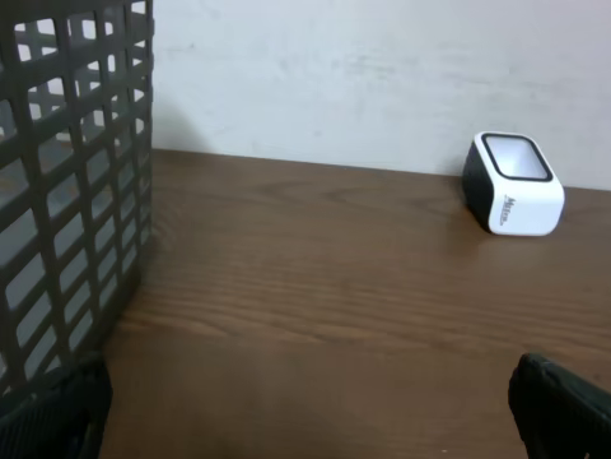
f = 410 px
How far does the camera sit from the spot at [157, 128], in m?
0.575
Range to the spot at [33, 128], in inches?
6.5
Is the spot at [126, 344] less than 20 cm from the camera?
no
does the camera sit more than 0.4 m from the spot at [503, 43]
yes
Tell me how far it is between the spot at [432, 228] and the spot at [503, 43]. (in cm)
25.7
